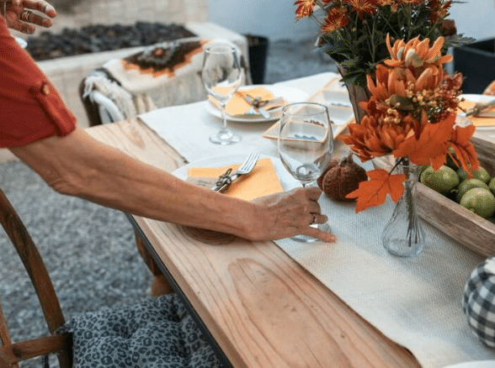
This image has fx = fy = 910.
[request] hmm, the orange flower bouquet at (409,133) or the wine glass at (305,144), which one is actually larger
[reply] The orange flower bouquet.
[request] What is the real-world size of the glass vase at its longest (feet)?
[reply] 0.4 feet.
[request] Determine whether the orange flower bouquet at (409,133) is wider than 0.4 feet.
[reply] Yes.
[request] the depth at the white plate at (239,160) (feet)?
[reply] 5.4 feet.
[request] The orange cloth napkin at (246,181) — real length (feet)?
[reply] 0.5 feet.
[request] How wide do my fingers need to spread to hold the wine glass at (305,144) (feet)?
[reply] 0.3 feet.
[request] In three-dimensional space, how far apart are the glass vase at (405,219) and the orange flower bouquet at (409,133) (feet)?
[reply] 0.6 feet.
